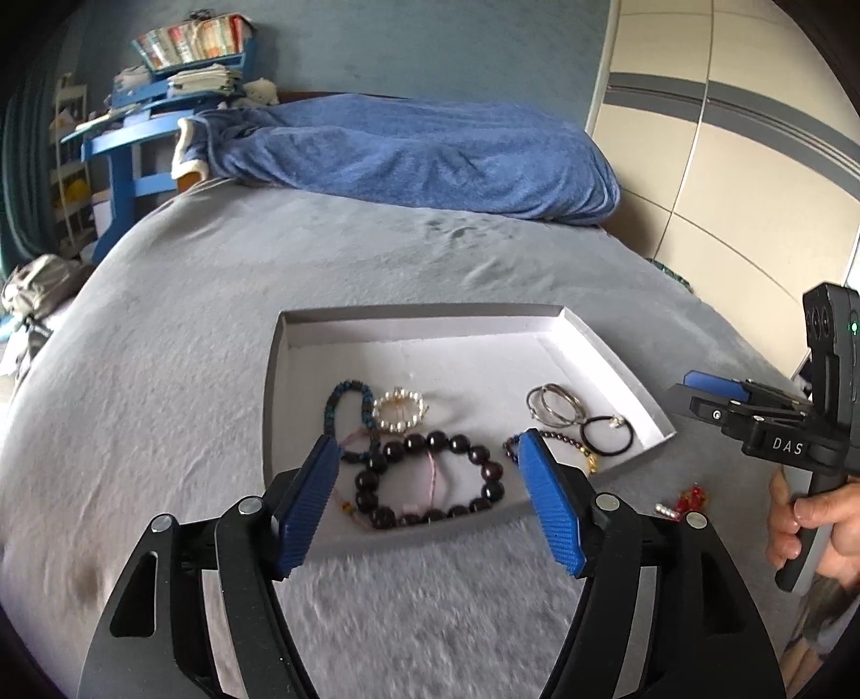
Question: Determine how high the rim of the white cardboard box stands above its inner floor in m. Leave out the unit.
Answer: 0.032

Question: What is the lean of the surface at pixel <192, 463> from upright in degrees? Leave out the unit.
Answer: 90

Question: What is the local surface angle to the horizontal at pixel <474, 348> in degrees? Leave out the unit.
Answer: 3

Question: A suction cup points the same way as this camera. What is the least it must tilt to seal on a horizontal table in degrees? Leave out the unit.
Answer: 54

